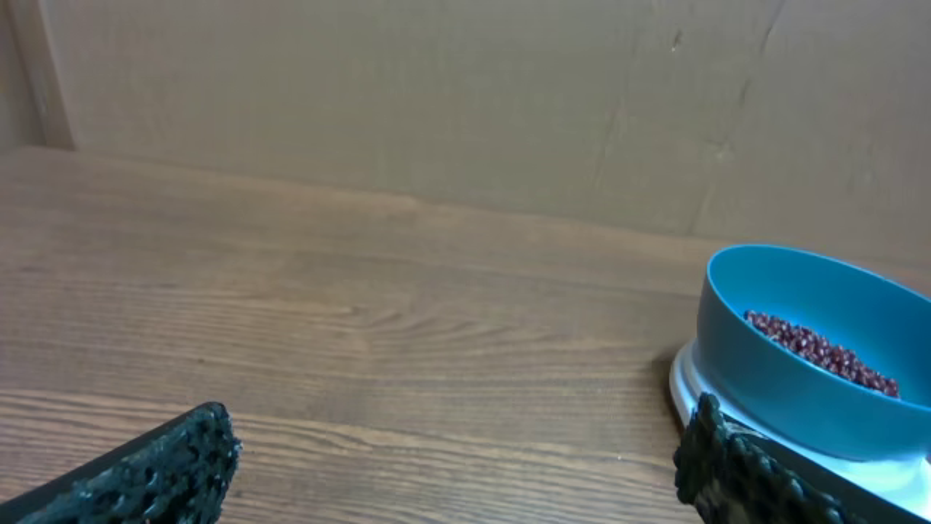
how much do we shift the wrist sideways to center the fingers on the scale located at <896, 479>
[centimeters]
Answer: Estimate: 25.4 cm to the right.
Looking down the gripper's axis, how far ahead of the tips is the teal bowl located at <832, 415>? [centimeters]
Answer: 11.8 cm forward.
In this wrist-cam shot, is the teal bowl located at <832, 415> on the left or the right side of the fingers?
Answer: My answer: right.
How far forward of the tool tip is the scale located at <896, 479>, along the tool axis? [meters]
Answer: 0.122 m.
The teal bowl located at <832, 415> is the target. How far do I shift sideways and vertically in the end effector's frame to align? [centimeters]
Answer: Move 19.6 cm to the right and 11.0 cm down.
